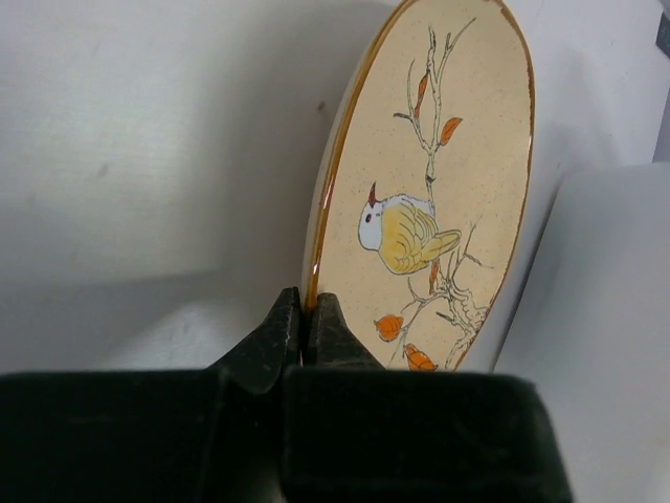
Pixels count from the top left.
[request] For this image, determine the depth of the cream bird plate near 428,189. Measure in meters. Use a full sentence.
[reply] The range from the camera to the cream bird plate near 428,189 is 0.196 metres.
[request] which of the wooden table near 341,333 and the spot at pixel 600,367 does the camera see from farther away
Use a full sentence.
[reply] I'd need a view that shows the wooden table, and this one doesn't.
